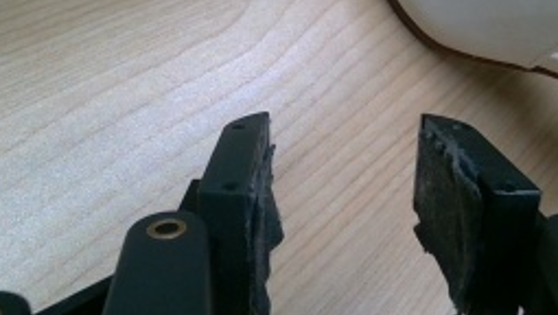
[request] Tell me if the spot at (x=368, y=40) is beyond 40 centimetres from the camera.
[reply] No
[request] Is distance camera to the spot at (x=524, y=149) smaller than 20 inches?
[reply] Yes
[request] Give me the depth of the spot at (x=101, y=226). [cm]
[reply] 12.3 centimetres
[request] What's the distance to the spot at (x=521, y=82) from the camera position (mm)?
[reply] 198 millimetres
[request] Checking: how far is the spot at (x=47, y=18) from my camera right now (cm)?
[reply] 13.5 centimetres
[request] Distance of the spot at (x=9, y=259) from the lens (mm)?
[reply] 114 millimetres
